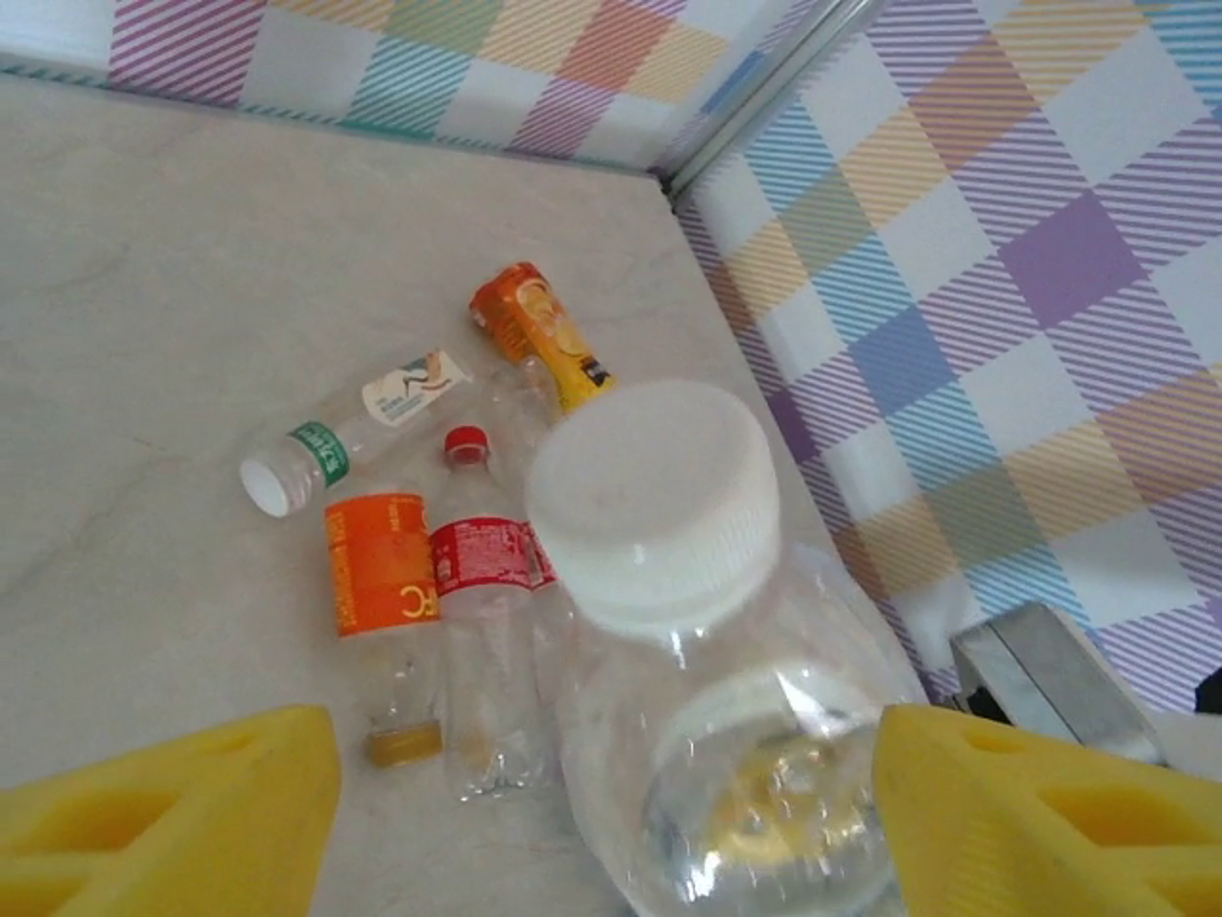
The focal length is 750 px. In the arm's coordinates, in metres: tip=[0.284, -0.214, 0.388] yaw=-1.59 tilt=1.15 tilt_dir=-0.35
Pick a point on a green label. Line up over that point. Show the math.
Green label: at (312, 434)
Spot straight below the gripper: (138, 902)
Offset right in the image ~ 0.015 m
Offset up in the image ~ 0.234 m
Image right, in the arm's axes = (cos(yaw), sin(yaw)) = (cos(-1.59), sin(-1.59)) = (-0.019, -1.000)
Image up, in the arm's axes = (-sin(yaw), cos(yaw)) = (1.000, -0.019)
Move = offset right * image right + offset up * image up = 0.015 * (-0.019, -1.000) + 0.234 * (1.000, -0.019) = (0.234, -0.019) m
Target = tip + move = (0.284, -0.214) + (0.234, -0.019) = (0.518, -0.233) m
Length of the move = sqrt(0.234**2 + (-0.019)**2) = 0.235 m
Already lined up (within 0.02 m)? 0.235 >= 0.02, so no
